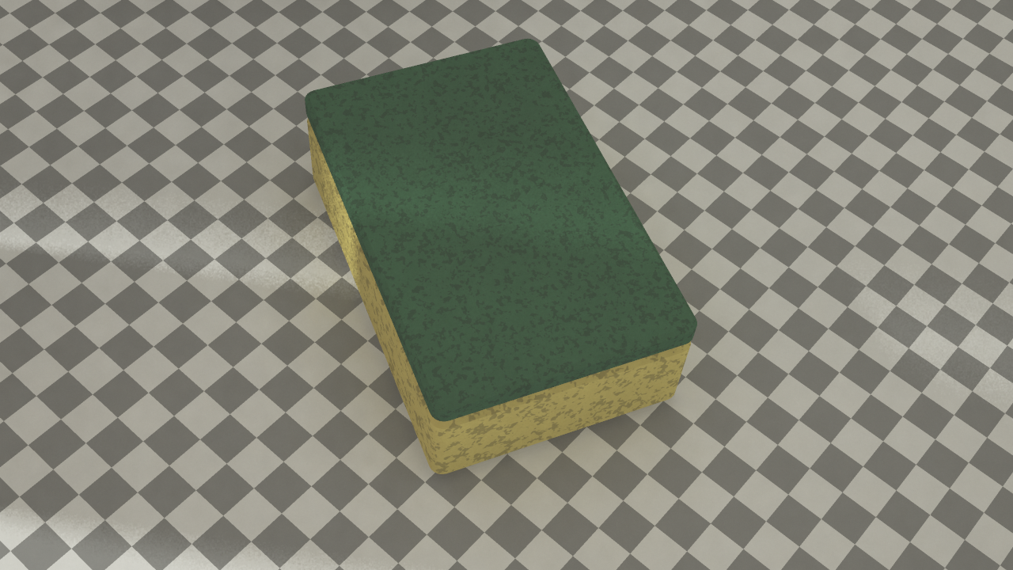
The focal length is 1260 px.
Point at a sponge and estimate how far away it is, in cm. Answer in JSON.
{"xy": [495, 252], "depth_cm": 25.5}
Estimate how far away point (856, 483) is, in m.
0.263
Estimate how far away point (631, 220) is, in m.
0.262
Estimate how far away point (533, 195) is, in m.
0.264
